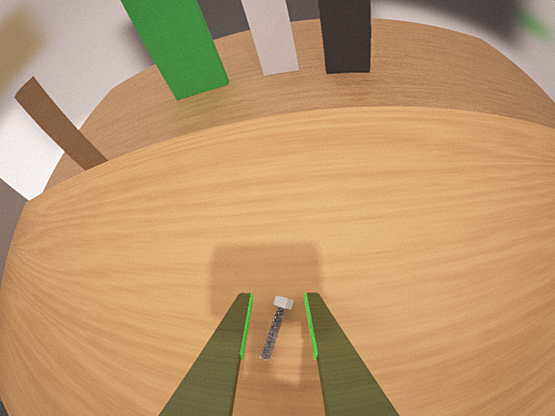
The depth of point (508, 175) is 12 cm.
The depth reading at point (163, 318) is 12 cm.
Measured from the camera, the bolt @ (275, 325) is 11 cm away.
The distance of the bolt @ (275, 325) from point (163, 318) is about 8 cm.
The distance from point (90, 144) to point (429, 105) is 264 cm.
